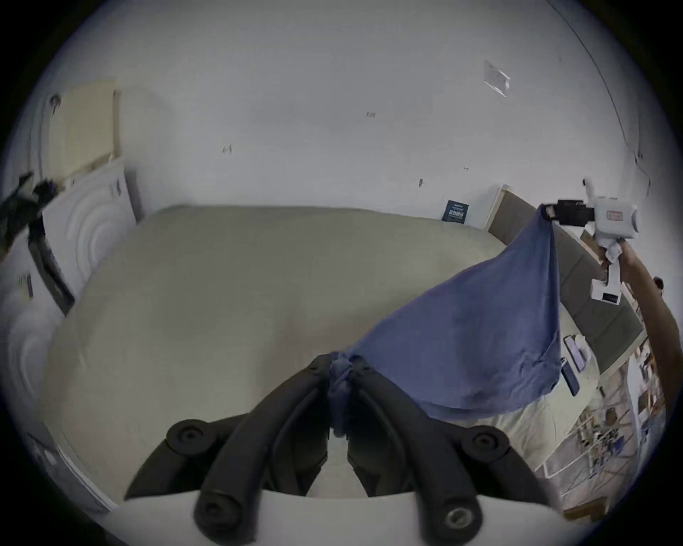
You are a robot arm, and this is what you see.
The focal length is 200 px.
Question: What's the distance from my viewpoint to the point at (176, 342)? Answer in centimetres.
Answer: about 31.7 cm

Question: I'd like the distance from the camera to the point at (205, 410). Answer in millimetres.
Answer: about 240 mm

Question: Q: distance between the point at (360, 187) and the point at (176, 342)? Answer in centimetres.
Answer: about 94.5 cm

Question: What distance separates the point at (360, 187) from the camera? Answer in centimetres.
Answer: about 93.2 cm

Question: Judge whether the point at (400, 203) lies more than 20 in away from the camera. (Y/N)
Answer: Y

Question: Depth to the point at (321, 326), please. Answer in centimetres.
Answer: about 41.9 cm

